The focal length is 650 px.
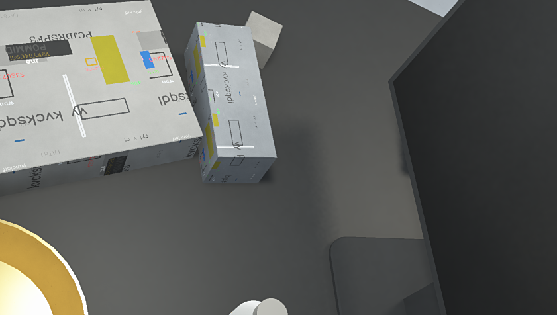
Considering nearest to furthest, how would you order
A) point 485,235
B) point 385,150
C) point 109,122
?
point 485,235 → point 109,122 → point 385,150

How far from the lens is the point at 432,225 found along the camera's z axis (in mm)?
755

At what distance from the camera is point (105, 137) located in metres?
0.722

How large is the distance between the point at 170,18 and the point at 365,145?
325mm

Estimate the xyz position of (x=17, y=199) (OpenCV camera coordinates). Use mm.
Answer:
(-284, 46, 712)

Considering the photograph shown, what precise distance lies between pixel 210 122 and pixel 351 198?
0.226 meters

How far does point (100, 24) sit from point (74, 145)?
6.82 inches

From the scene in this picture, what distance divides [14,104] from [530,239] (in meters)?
0.544

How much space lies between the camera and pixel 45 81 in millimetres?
728

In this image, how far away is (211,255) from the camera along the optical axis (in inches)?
30.03

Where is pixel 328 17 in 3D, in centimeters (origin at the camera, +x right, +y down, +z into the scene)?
(7.8, -22.0, 102.5)

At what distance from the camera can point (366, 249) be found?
833mm

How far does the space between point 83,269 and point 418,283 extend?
0.412 m

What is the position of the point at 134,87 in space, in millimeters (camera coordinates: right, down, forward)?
(-169, -82, 766)

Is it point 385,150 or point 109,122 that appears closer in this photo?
point 109,122

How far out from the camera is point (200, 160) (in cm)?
81.3

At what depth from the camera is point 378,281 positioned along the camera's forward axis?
816 millimetres

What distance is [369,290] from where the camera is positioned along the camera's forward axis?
2.643 ft

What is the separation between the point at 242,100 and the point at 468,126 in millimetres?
268

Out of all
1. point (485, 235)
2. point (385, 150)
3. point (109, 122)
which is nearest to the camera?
point (485, 235)

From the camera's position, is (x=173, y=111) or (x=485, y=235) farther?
(x=173, y=111)

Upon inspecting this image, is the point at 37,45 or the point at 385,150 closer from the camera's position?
the point at 37,45

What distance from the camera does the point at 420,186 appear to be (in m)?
0.783
